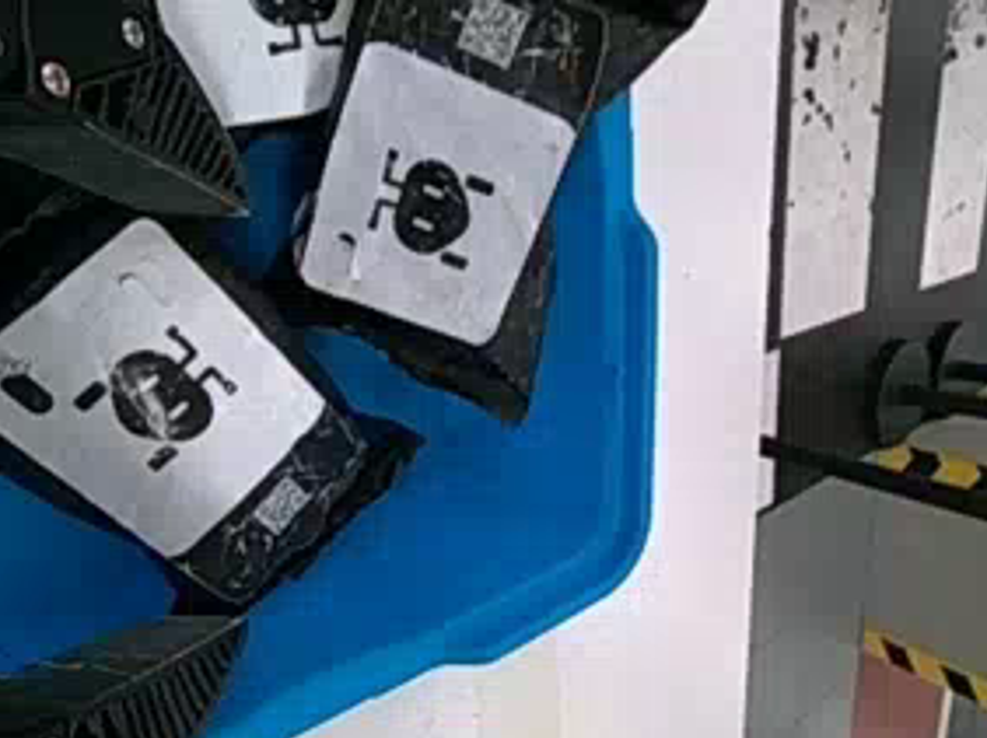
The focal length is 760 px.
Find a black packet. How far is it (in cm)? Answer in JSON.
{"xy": [211, 456], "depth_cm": 18.7}
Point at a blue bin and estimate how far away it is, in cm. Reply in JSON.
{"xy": [491, 550], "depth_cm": 25.3}
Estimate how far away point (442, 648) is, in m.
0.219
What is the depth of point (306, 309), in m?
0.214
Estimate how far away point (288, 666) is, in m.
0.202
